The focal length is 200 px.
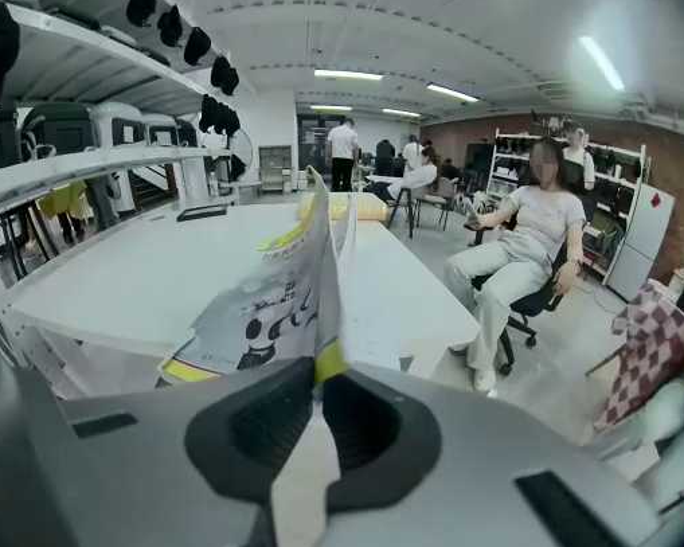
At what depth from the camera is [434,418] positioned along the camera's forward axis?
5.8 cm

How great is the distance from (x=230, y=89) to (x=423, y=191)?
2.230 metres

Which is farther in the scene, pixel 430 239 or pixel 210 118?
pixel 430 239

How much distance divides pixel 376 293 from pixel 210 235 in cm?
36.4

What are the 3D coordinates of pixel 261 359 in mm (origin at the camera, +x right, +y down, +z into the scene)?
(-63, 70, 150)

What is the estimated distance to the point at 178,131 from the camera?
833mm

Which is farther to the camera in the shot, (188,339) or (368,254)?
(368,254)

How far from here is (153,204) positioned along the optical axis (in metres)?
2.781

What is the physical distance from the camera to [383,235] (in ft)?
1.365

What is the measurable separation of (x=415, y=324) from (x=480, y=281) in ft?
3.402

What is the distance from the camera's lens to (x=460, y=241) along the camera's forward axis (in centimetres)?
257.7

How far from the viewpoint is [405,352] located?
197 millimetres

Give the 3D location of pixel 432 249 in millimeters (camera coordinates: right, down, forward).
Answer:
(1050, -269, 2283)

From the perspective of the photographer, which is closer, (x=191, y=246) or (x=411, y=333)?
(x=411, y=333)

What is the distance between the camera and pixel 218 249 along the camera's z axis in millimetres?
322

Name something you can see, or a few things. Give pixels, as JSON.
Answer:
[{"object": "cover", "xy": [273, 292]}]

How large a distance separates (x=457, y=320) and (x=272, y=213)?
50.4 cm

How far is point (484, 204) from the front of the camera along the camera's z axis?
11.114ft
